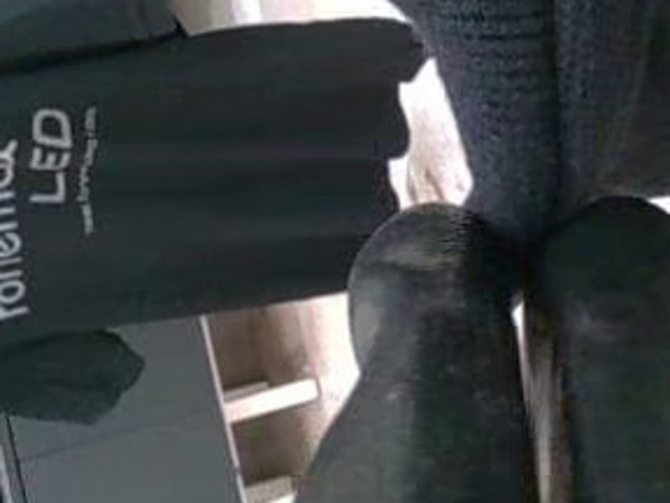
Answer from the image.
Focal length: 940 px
sensor-to-point at (433, 308) distance (millimetres):
73
sensor-to-point at (50, 317) distance (millimetres):
949
sensor-to-point at (140, 243) distance (millimetres):
940
sensor-to-point at (459, 1) distance (millimetres):
72
sensor-to-point at (224, 187) distance (millimetres):
950
sensor-to-point at (426, 317) distance (millimetres):
72
the point at (224, 187) / the point at (50, 317) distance (millimetres):
208
